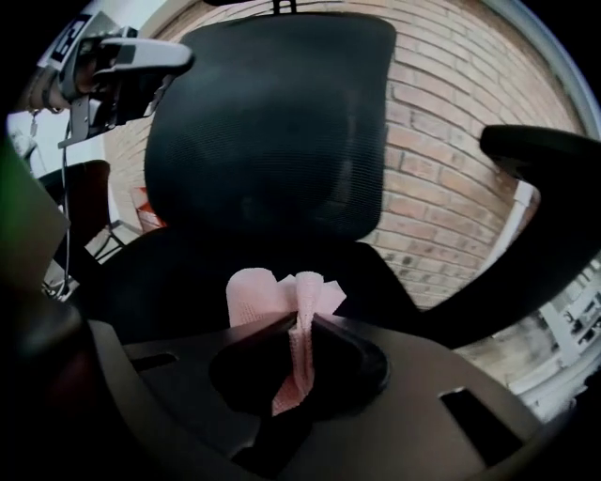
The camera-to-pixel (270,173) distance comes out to 0.216 m.
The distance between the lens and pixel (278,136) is 0.190 m.
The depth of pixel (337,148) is 0.187 m.
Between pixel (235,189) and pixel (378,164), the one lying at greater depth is pixel (235,189).
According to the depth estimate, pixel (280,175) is 0.216 m from the camera.
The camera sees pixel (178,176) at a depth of 0.206 m.
